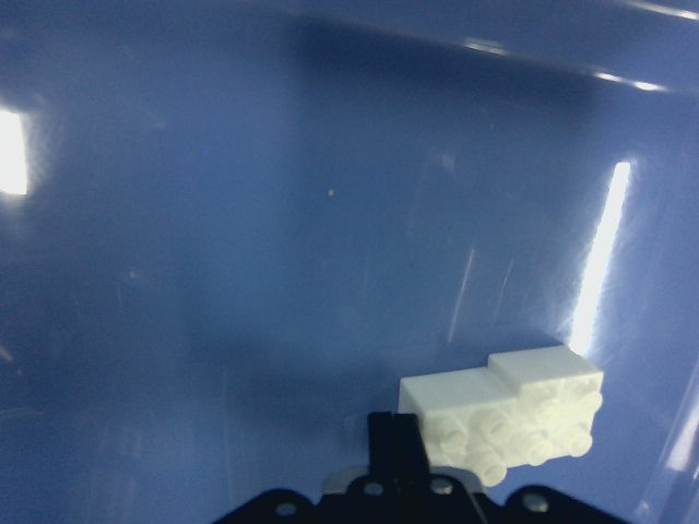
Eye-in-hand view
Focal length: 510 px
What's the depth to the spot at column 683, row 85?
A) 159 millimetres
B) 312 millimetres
A
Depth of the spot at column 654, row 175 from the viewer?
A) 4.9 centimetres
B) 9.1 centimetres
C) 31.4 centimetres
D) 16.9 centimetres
D
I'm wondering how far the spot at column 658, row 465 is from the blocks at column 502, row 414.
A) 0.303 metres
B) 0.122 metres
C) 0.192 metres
B
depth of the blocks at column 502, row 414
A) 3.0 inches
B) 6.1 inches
B
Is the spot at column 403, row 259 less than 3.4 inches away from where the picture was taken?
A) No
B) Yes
A
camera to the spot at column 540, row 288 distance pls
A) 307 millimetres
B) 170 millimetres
B
